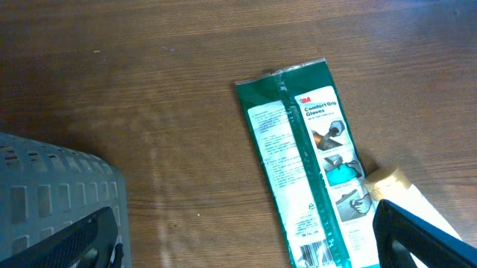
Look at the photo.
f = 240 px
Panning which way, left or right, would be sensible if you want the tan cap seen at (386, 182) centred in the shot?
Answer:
right
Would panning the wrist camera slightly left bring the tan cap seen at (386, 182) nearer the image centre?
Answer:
no
